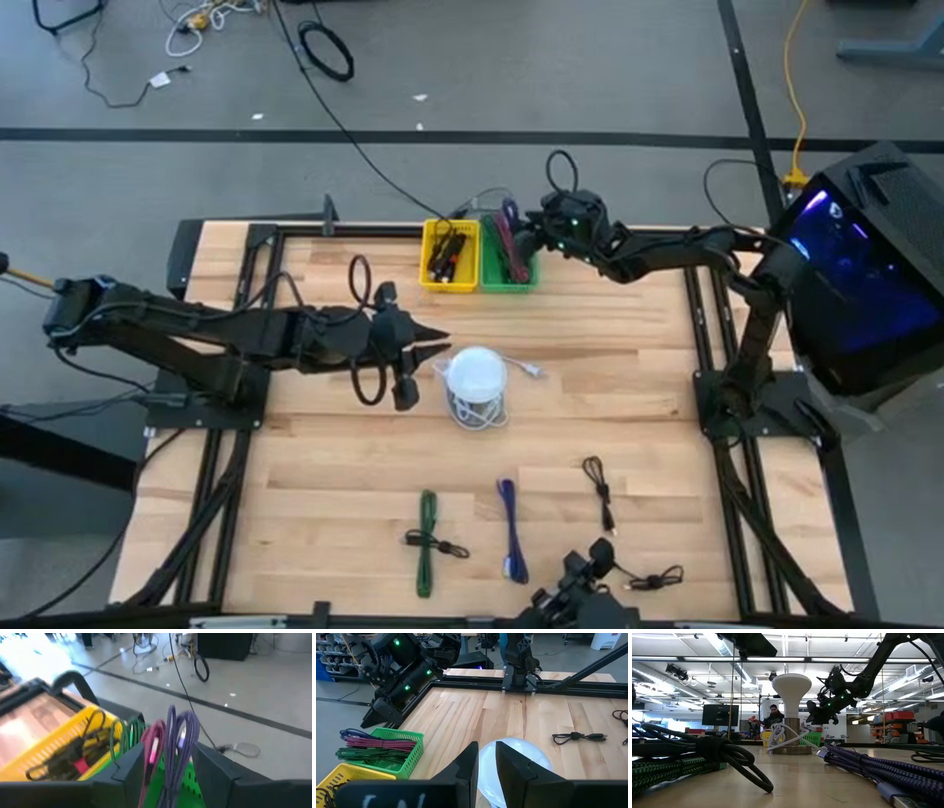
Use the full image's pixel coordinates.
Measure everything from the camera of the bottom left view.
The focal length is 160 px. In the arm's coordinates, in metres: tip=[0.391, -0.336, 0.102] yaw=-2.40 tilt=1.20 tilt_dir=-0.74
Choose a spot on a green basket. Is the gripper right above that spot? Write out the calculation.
Green basket: pixel (192, 791)
Where the gripper would land: (177, 780)
Offset right in the image ≈ 0.012 m
Offset up in the image ≈ 0.010 m (as if seen from straight overhead; perspective puts the point's pixel below the landing spot)
Image right, in the arm's axes = (cos(yaw), sin(yaw)) = (cos(-2.40), sin(-2.40)) = (-0.737, -0.675)
Image up, in the arm's axes = (-sin(yaw), cos(yaw)) = (0.675, -0.737)
Move = offset right · image right + offset up · image up = 0.012 · (-0.737, -0.675) + 0.010 · (0.675, -0.737) = (-0.002, -0.015) m
Goal = tip + move = (0.391, -0.336) + (-0.002, -0.015) = (0.389, -0.351) m
Distance to move = √((-0.002)² + (-0.015)²) = 0.015 m
Lined up (within 0.02 m)? 0.015 < 0.02, so yes
